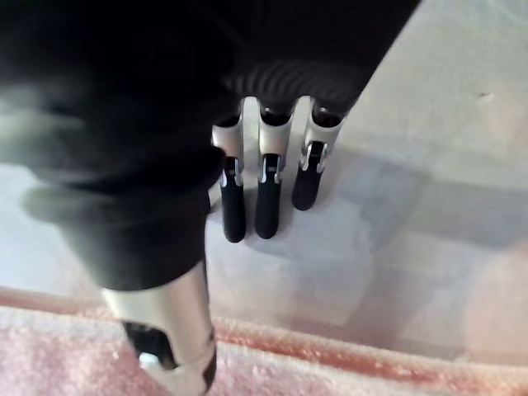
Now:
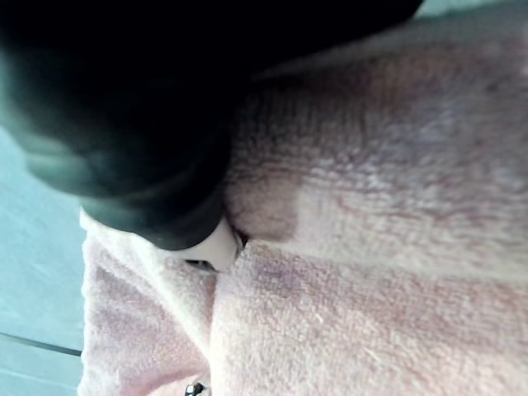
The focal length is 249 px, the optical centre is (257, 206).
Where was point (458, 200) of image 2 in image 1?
out of view
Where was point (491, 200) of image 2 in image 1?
out of view
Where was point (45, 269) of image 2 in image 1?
out of view
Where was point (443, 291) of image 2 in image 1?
out of view
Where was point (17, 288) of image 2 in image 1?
out of view
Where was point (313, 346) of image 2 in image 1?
out of view
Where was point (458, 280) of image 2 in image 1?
out of view
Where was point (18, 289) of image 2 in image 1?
out of view
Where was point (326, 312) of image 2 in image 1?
out of view
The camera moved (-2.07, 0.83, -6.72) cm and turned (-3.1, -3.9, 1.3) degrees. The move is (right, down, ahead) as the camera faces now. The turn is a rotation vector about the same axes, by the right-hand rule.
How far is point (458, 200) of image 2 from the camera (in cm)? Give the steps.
Same point in image 1: out of view, so can't triangulate
Depth ≈ 8.0 cm
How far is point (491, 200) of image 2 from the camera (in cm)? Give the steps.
Same point in image 1: out of view, so can't triangulate
Depth ≈ 7.7 cm
